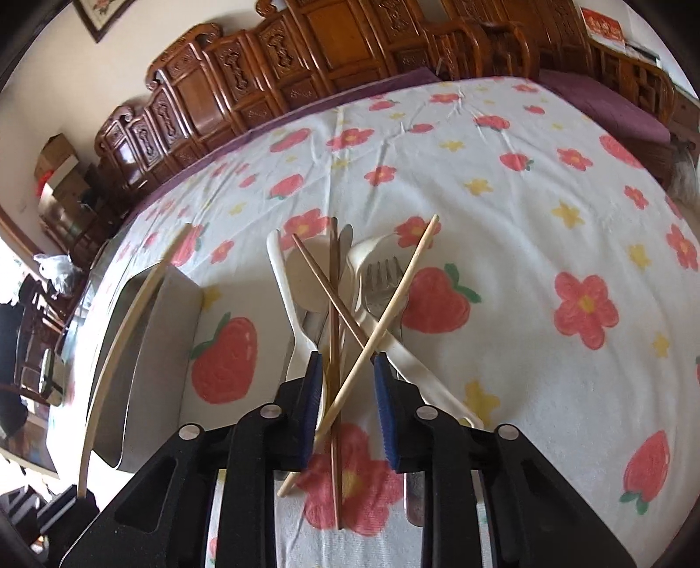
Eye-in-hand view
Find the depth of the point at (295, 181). 31.2cm
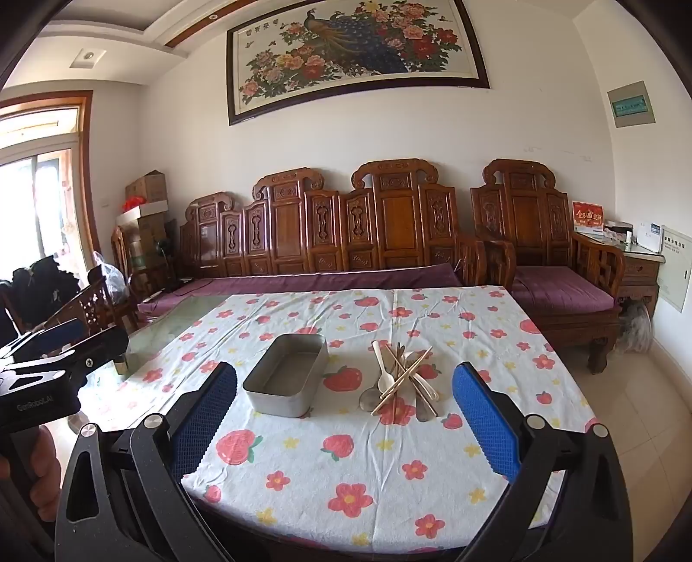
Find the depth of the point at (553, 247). 124.9cm
